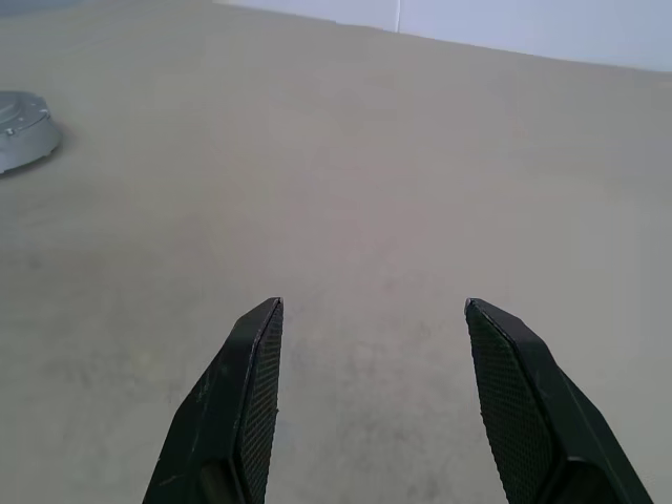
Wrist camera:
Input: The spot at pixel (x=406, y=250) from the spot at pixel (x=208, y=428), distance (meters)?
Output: About 0.20 meters.
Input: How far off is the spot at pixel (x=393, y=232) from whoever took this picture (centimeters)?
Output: About 26 centimeters.
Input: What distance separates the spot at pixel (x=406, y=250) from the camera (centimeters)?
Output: About 25 centimeters.
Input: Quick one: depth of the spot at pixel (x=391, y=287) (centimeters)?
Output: About 22 centimeters.
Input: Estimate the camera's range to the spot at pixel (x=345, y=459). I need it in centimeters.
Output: About 15 centimeters.
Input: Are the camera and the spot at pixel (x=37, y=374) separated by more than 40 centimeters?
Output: No.
